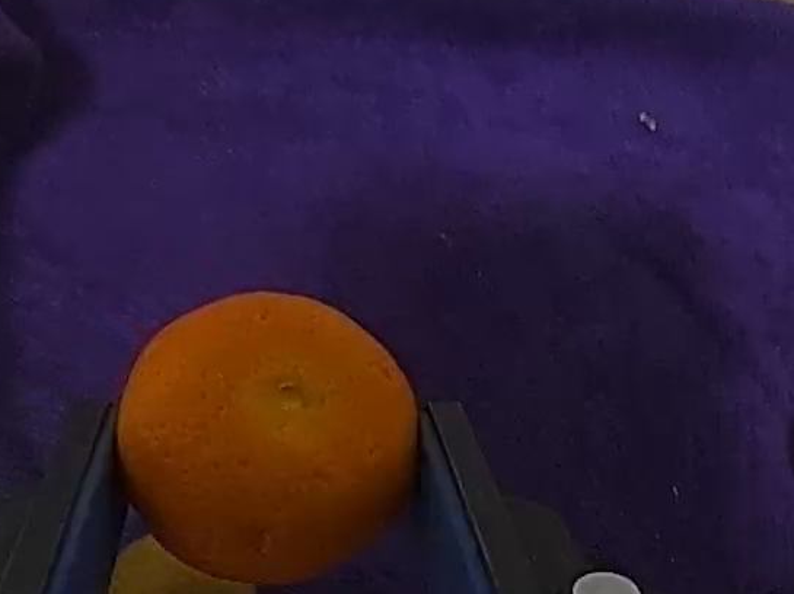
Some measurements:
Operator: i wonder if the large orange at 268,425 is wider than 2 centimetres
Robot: yes
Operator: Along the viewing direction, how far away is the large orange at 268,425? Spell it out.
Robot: ten centimetres
